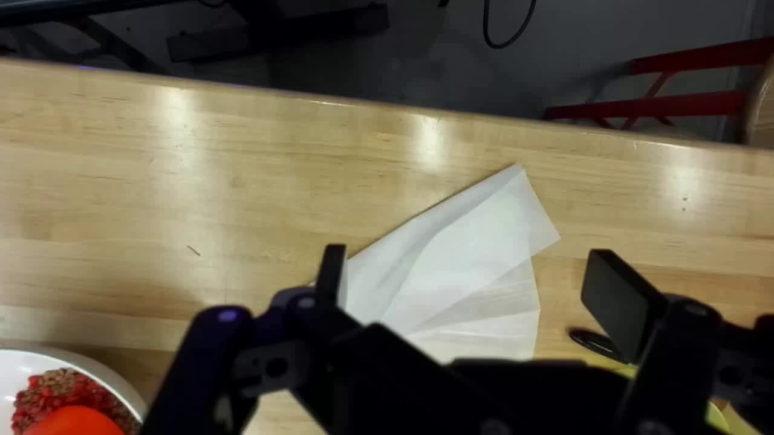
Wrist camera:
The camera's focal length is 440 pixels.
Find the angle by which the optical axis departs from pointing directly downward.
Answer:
About 10°.
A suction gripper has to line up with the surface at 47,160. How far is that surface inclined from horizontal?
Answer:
About 0°.
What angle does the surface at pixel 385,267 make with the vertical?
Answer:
About 89°.
